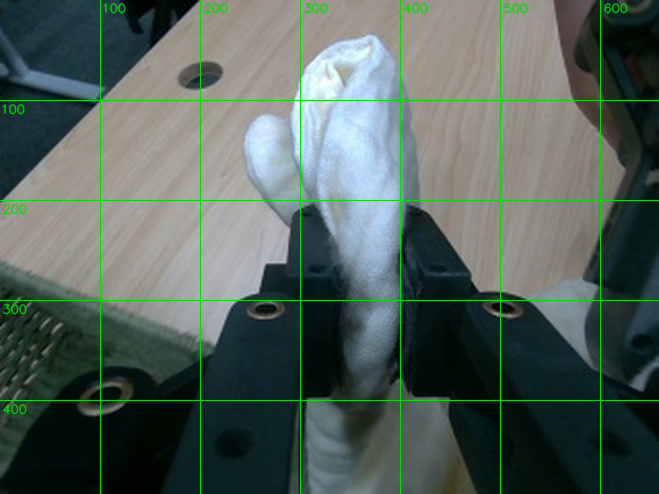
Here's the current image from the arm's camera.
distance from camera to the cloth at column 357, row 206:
9.4 cm
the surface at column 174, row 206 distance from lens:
38.4 cm
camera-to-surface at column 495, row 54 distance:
46.8 cm
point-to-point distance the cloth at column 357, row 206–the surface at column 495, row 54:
45.2 cm
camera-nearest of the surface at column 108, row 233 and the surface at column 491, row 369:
The surface at column 491, row 369
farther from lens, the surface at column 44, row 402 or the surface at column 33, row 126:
The surface at column 33, row 126
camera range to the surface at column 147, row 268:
35.1 cm
